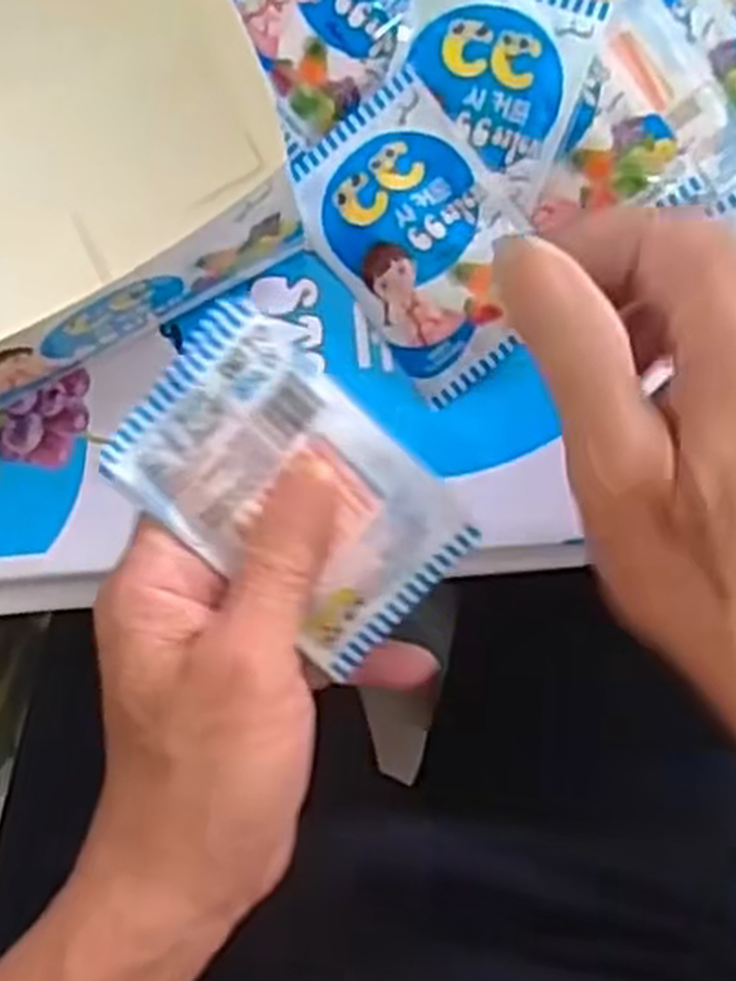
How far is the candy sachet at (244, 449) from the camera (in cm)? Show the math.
Edges: (164, 369), (422, 599)
Physical size ≈ 10.4 cm
Size in pixels = √((422 - 164)² + (599 - 369)²) = 346 px
Focal length ≈ 1080 px
Distance from the camera = focal length · physical size / size in pixels = 1080 · 10.4 / 346 = 32.5 cm
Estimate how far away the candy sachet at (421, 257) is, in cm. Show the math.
Edges: (333, 130), (512, 351)
Physical size ≈ 10.1 cm
Size in pixels = √((512 - 333)² + (351 - 130)²) = 284 px
Distance from the camera = focal length · physical size / size in pixels = 1080 · 10.1 / 284 = 38.4 cm
